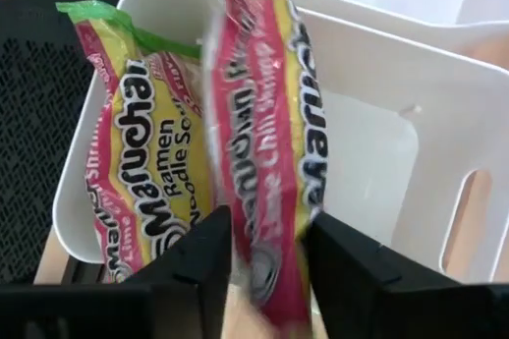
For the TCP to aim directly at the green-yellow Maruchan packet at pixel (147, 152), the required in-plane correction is 4.7 cm to the left and 1.5 cm up.
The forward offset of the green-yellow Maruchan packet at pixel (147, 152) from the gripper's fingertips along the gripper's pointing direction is 3.0 cm.
